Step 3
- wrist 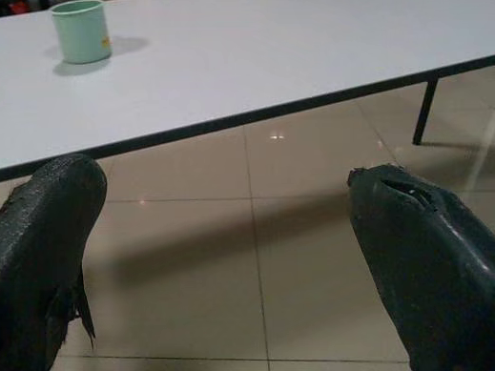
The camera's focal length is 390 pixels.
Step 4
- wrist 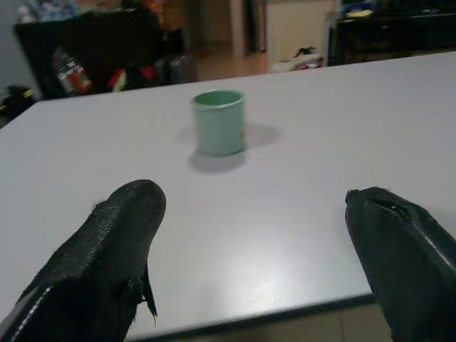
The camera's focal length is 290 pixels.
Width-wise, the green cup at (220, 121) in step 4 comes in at 66mm.
